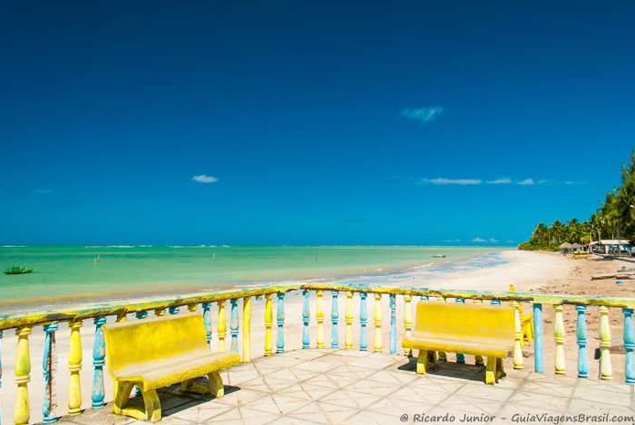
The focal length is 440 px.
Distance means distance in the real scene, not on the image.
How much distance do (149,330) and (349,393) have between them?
2146mm

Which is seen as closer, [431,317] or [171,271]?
[431,317]

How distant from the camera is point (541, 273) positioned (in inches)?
1474

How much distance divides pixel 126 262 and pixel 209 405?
65.9 metres

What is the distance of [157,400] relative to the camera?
3.92 meters

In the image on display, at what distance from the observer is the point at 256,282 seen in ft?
99.3

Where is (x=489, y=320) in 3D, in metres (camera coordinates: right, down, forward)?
(2.00, 1.25, 5.11)

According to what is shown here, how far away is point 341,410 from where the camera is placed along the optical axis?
417 cm

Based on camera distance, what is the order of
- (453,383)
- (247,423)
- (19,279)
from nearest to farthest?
(247,423)
(453,383)
(19,279)

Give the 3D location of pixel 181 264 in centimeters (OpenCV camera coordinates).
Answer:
(-1809, 698, 5881)

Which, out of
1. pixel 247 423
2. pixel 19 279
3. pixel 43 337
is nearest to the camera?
pixel 247 423

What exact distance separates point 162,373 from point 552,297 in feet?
14.3

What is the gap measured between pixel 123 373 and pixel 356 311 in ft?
49.1

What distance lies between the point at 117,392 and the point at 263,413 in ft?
4.45

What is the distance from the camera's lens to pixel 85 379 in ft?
28.2

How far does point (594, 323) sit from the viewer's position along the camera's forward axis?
12.0 metres

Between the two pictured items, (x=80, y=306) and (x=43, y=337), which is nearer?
(x=80, y=306)

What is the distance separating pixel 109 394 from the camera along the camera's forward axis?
758 cm

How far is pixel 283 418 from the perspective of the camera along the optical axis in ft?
13.1

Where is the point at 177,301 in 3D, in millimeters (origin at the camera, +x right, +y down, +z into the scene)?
(-1527, 968, 4800)

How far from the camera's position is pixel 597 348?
9.06m

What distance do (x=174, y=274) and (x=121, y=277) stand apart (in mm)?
4786

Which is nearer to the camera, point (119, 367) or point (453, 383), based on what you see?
point (119, 367)
